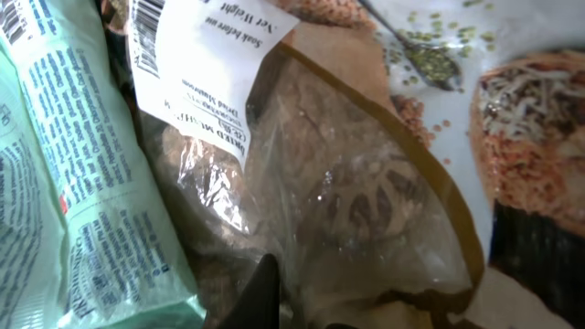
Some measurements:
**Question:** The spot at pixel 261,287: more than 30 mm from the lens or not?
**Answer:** Yes.

